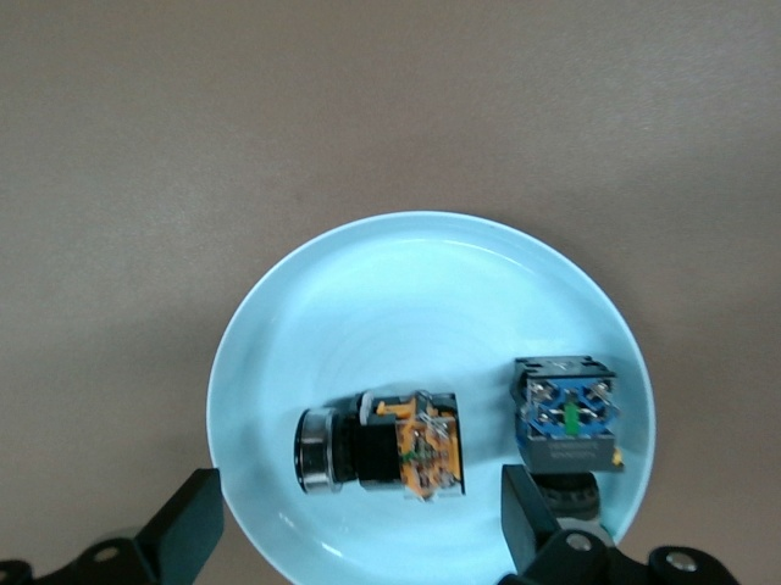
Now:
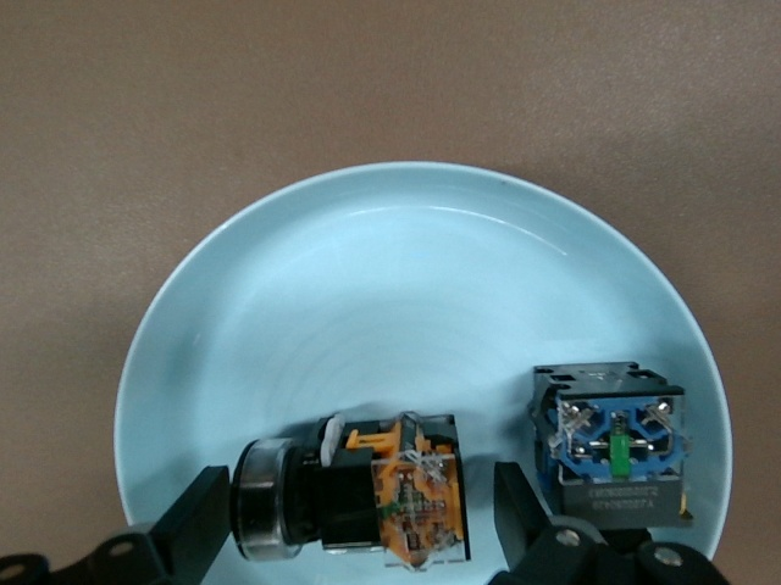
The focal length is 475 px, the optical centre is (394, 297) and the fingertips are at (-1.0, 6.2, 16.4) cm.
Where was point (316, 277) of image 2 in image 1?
[354, 290]
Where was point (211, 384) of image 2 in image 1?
[274, 369]
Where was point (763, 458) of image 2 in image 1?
[682, 427]
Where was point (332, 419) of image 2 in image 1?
[366, 394]
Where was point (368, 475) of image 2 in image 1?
[393, 432]
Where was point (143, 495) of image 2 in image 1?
[224, 449]
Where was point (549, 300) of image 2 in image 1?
[526, 309]
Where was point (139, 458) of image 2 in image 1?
[223, 422]
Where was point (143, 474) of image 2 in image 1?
[225, 433]
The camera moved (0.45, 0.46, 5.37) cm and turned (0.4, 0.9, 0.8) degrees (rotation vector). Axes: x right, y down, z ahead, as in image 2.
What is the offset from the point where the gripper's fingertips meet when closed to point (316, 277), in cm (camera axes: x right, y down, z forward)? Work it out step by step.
In image 1: (354, 290)
Lens distortion: small
With the camera's turn undone = (354, 290) rotated by (-0.4, -0.9, -0.8) degrees = (346, 294)
Disparity in x = 346 - 316 = 30 px
Pixels from centre = 346 - 394 = -48 px
Depth = (focal length * move right - pixels from centre * move ahead) / disparity = (475 * 0.45 - (-48) * 5.37) / 30 = (213.75 - (-257.76)) / 30 = 471.51 / 30 = 15.7 cm
Right of the camera = (x - centre x) * depth / focal length = (316 - 394) * 15.7 / 475 = -2.6 cm
Down from the camera = (y - centre y) * depth / focal length = (277 - 297) * 15.7 / 475 = -0.7 cm
From the fingertips = (right, down, depth) - fingertips = (-2.6, -0.7, 15.7) - (-1.0, 6.2, 16.4) = (-1.6, -6.9, -0.7) cm
Between the fingers? no
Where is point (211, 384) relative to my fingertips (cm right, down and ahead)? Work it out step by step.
In image 1: (274, 369)
Lens distortion: small
With the camera's turn undone = (274, 369) rotated by (-0.4, -0.9, -0.8) degrees = (267, 374)
Disparity in x = 267 - 211 = 56 px
Pixels from centre = 267 - 394 = -127 px
Depth = (focal length * move right - pixels from centre * move ahead) / disparity = (475 * 0.45 - (-127) * 5.37) / 56 = (213.75 - (-681.99)) / 56 = 895.74 / 56 = 16.0 cm
Right of the camera = (x - centre x) * depth / focal length = (211 - 394) * 16.0 / 475 = -6.2 cm
Down from the camera = (y - centre y) * depth / focal length = (384 - 297) * 16.0 / 475 = 2.9 cm
From the fingertips = (right, down, depth) - fingertips = (-6.2, 2.9, 16.0) - (-1.0, 6.2, 16.4) = (-5.2, -3.3, -0.4) cm
Between the fingers? no
